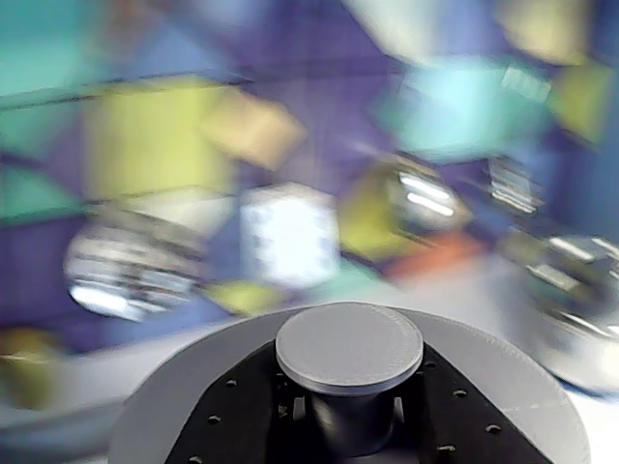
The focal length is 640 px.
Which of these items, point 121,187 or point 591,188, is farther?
point 591,188

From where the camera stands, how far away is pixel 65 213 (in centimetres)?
27.8

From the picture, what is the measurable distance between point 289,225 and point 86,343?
0.395ft

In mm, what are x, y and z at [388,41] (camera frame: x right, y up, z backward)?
(28, 94, -315)

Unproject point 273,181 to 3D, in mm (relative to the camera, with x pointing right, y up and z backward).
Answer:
(-30, 24, -325)

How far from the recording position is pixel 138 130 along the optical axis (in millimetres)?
278

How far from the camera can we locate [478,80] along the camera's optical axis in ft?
1.166

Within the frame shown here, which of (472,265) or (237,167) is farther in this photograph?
(472,265)

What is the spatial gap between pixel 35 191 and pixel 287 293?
0.150m

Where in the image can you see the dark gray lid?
[192,387]

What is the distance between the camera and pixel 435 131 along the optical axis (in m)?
0.358

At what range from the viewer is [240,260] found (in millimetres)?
338

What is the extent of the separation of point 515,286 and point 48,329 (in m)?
0.269

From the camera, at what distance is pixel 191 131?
0.291 meters

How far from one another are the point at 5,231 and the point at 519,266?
0.308 m

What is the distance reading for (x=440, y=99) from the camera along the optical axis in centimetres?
34.9

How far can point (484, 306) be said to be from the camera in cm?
37.0
